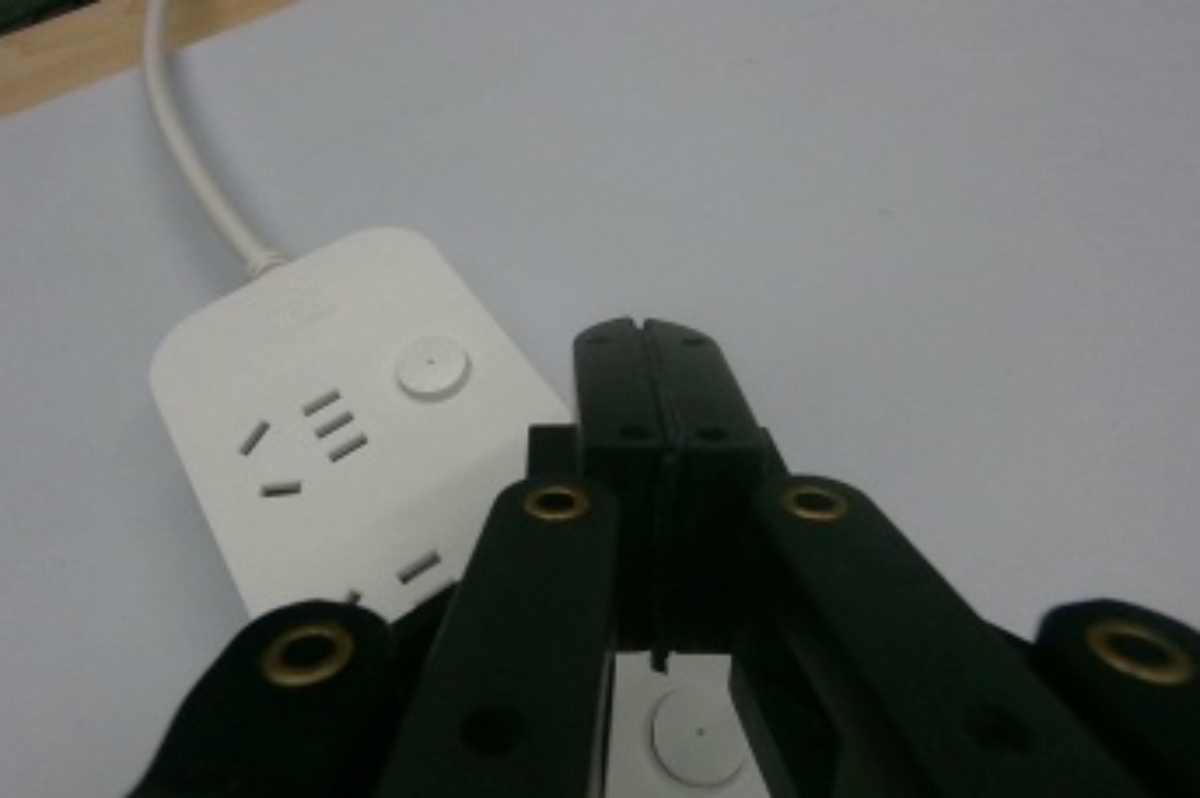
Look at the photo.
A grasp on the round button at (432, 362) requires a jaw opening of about 1.4 cm.
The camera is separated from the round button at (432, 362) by 15.1 cm.
